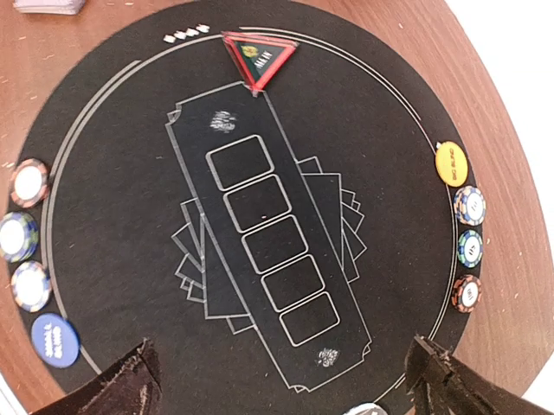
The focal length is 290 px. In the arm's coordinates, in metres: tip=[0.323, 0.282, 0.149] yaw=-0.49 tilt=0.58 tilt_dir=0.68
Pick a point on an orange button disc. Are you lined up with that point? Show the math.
Orange button disc: at (451, 162)
Spot straight below the gripper: (243, 294)
Gap right in the image: about 0.220 m
Gap up in the image: about 0.117 m
Image right, in the arm's axes = (cos(yaw), sin(yaw)) = (cos(-0.49), sin(-0.49)) = (0.882, -0.471)
Image up, in the arm's axes = (-sin(yaw), cos(yaw)) = (0.471, 0.882)
Move = gap right * image right + gap up * image up = 0.220 * (0.882, -0.471) + 0.117 * (0.471, 0.882) = (0.249, 0.000) m
Goal = tip + move = (0.323, 0.282) + (0.249, 0.000) = (0.572, 0.282) m
Length of the move = sqrt(0.249^2 + 0.000^2) = 0.249 m
Lined up (within 0.02 m)? 0.249 >= 0.02, so no
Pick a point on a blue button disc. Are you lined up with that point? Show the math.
Blue button disc: at (54, 338)
Spot straight below the gripper: (243, 294)
Gap right in the image: about -0.165 m
Gap up in the image: about -0.044 m
Image right, in the arm's axes = (cos(yaw), sin(yaw)) = (cos(-0.49), sin(-0.49)) = (0.882, -0.471)
Image up, in the arm's axes = (-sin(yaw), cos(yaw)) = (0.471, 0.882)
Move = gap right * image right + gap up * image up = -0.165 * (0.882, -0.471) + (-0.044) * (0.471, 0.882) = (-0.166, 0.039) m
Goal = tip + move = (0.323, 0.282) + (-0.166, 0.039) = (0.157, 0.321) m
Length of the move = sqrt((-0.166)^2 + 0.039^2) = 0.171 m
Lined up (within 0.02 m)? 0.171 >= 0.02, so no
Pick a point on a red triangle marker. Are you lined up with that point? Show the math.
Red triangle marker: at (258, 53)
Spot straight below the gripper: (243, 294)
Gap right in the image: about 0.012 m
Gap up in the image: about 0.206 m
Image right, in the arm's axes = (cos(yaw), sin(yaw)) = (cos(-0.49), sin(-0.49)) = (0.882, -0.471)
Image up, in the arm's axes = (-sin(yaw), cos(yaw)) = (0.471, 0.882)
Move = gap right * image right + gap up * image up = 0.012 * (0.882, -0.471) + 0.206 * (0.471, 0.882) = (0.108, 0.176) m
Goal = tip + move = (0.323, 0.282) + (0.108, 0.176) = (0.431, 0.458) m
Length of the move = sqrt(0.108^2 + 0.176^2) = 0.206 m
Lined up (within 0.02 m)? 0.206 >= 0.02, so no
